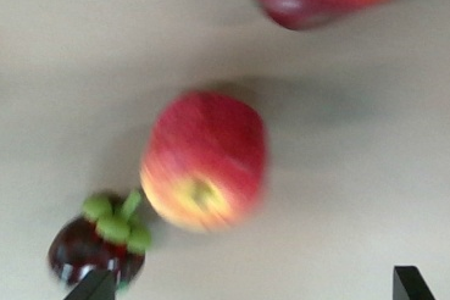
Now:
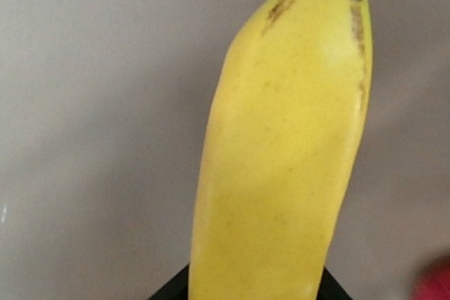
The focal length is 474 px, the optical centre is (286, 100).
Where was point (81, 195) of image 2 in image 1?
out of view
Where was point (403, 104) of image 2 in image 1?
out of view
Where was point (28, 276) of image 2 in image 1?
out of view
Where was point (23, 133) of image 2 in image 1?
out of view
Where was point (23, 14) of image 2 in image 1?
out of view
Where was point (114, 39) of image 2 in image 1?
out of view
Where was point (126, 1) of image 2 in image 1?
out of view
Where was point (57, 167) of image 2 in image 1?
out of view
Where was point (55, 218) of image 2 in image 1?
out of view
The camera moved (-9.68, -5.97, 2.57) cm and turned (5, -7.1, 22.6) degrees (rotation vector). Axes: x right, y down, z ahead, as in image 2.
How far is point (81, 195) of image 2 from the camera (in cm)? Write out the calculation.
In image 1: out of view, so can't triangulate
Depth by eye ≈ 22.3 cm
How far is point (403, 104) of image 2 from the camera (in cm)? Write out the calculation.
In image 1: out of view, so can't triangulate
Depth by eye ≈ 21.6 cm
